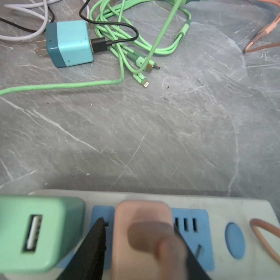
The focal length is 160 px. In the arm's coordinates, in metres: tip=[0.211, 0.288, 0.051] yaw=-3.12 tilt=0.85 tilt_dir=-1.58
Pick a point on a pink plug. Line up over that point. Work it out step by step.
Pink plug: at (145, 210)
Where the gripper would land: (131, 224)
Offset right in the picture ≈ 0.006 m
Offset up in the picture ≈ 0.008 m
Picture right, in the arm's axes = (cos(yaw), sin(yaw)) = (cos(-3.12), sin(-3.12)) = (-1.000, -0.022)
Picture up, in the arm's axes = (-sin(yaw), cos(yaw)) = (0.022, -1.000)
Move = offset right × picture right + offset up × picture up = 0.006 × (-1.000, -0.022) + 0.008 × (0.022, -1.000) = (-0.006, -0.008) m
New position = tip + move = (0.211, 0.288) + (-0.006, -0.008) = (0.205, 0.280) m
Distance to move = √((-0.006)² + (-0.008)²) = 0.010 m
Already lined up (within 0.02 m)? 0.010 < 0.02, so yes
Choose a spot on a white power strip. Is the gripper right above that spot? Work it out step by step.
White power strip: at (259, 210)
Where the gripper would land: (131, 224)
Offset right in the picture ≈ 0.095 m
Offset up in the picture ≈ 0.006 m
Picture right, in the arm's axes = (cos(yaw), sin(yaw)) = (cos(-3.12), sin(-3.12)) = (-1.000, -0.022)
Picture up, in the arm's axes = (-sin(yaw), cos(yaw)) = (0.022, -1.000)
Move = offset right × picture right + offset up × picture up = 0.095 × (-1.000, -0.022) + 0.006 × (0.022, -1.000) = (-0.095, -0.008) m
New position = tip + move = (0.211, 0.288) + (-0.095, -0.008) = (0.116, 0.280) m
Distance to move = √((-0.095)² + (-0.008)²) = 0.095 m
Lined up (within 0.02 m)? 0.095 ≥ 0.02, so no
